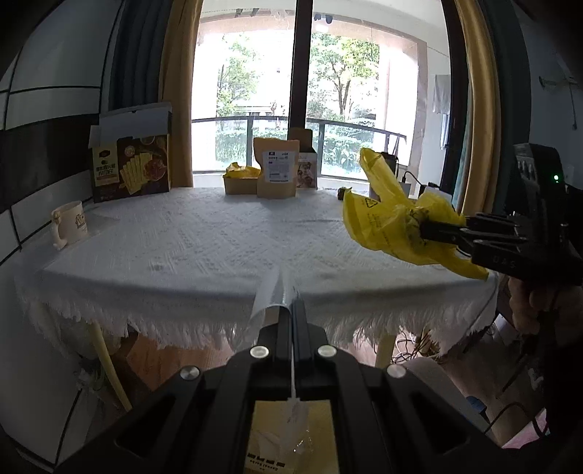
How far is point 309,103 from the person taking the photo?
2044 millimetres

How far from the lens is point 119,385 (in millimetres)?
516

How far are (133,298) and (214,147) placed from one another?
2.390 metres

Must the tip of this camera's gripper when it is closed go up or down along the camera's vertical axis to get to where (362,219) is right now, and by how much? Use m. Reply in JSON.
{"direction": "up", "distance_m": 0.063}

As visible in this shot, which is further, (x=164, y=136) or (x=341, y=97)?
(x=341, y=97)

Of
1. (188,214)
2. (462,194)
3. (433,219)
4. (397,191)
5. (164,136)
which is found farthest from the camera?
(462,194)

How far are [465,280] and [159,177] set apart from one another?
0.923 metres

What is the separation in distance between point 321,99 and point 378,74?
0.798 m

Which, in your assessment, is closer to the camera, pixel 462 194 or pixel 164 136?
pixel 164 136

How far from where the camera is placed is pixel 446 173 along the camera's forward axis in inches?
35.56

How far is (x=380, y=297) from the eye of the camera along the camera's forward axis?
0.978ft

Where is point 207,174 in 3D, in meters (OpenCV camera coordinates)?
(-0.919, -0.854, 2.354)

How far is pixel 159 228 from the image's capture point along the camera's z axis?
44.5 cm

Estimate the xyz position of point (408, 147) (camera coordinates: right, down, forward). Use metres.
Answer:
(1.348, -1.135, 2.067)

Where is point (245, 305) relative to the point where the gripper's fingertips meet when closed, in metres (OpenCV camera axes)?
(-0.057, 0.040, 0.155)

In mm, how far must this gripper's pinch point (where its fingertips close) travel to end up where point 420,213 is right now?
151

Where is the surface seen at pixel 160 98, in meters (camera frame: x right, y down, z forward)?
(-0.500, -0.588, 0.621)

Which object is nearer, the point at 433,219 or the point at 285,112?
the point at 433,219

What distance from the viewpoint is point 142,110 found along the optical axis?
59.1 centimetres

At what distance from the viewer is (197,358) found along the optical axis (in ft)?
2.980

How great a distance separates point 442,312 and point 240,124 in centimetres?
246.0

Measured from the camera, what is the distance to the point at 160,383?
718mm

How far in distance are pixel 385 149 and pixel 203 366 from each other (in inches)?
104.03

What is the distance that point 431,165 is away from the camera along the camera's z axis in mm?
1823

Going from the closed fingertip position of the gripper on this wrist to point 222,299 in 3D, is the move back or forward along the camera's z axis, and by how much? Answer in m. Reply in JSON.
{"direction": "forward", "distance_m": 0.151}

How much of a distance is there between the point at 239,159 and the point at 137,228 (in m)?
2.132

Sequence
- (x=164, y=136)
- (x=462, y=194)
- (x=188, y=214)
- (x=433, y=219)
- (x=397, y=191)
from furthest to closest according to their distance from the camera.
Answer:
(x=462, y=194) > (x=164, y=136) > (x=188, y=214) > (x=397, y=191) > (x=433, y=219)
